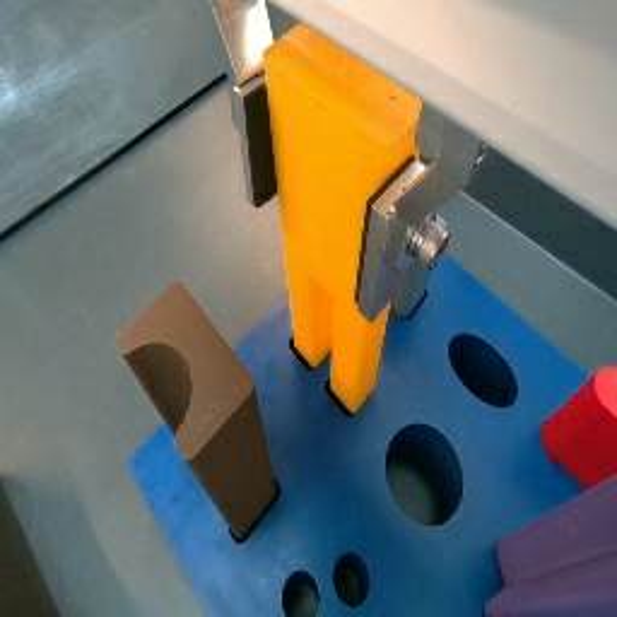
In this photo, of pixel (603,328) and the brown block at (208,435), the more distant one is pixel (603,328).
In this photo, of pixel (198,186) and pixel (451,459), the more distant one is pixel (198,186).
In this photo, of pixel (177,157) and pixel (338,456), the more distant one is pixel (177,157).
